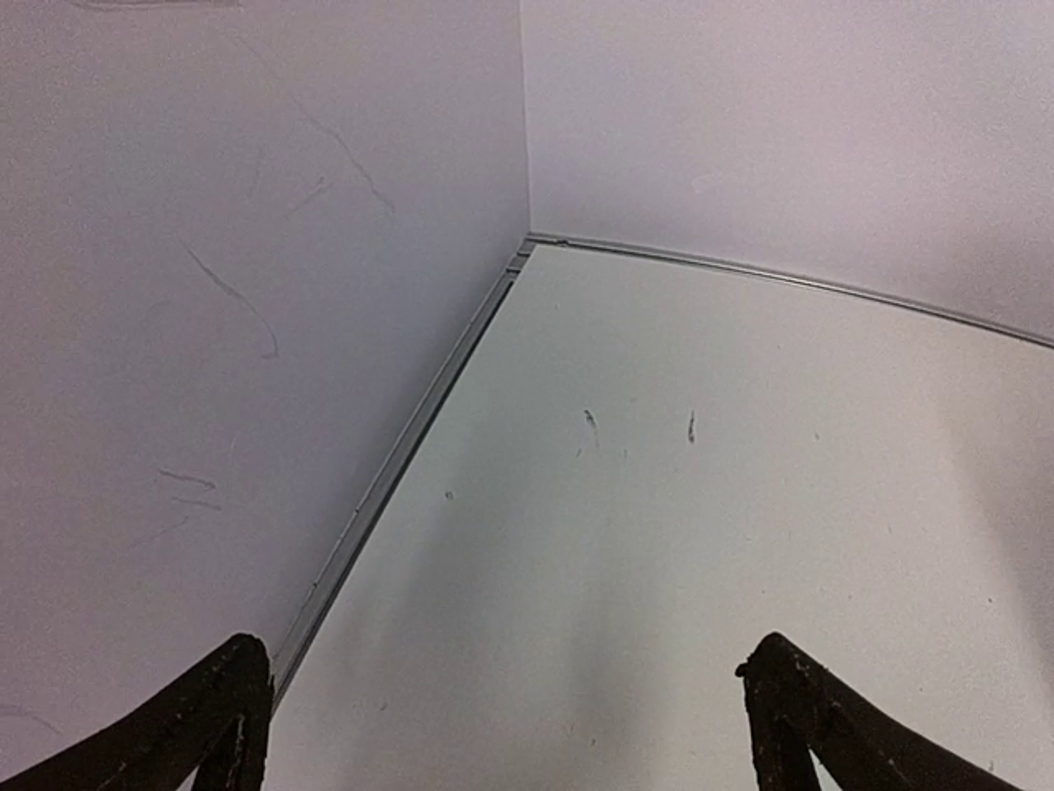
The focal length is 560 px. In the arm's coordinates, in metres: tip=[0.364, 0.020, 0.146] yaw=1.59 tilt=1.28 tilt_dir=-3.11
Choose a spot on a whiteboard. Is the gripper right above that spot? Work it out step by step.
Whiteboard: at (679, 462)
Going straight down, the gripper lands at: (524, 779)
Gap right in the image ≈ 0.091 m
Gap up in the image ≈ 0.168 m
Image right, in the arm's axes = (cos(yaw), sin(yaw)) = (cos(1.59), sin(1.59)) = (-0.019, 1.000)
Image up, in the arm's axes = (-sin(yaw), cos(yaw)) = (-1.000, -0.019)
Move = gap right × image right + gap up × image up = 0.091 × (-0.019, 1.000) + 0.168 × (-1.000, -0.019) = (-0.170, 0.088) m
Target = tip + move = (0.364, 0.020) + (-0.170, 0.088) = (0.194, 0.108) m
Length of the move = √((-0.170)² + 0.088²) = 0.191 m
Lined up (within 0.02 m)? 0.191 ≥ 0.02, so no
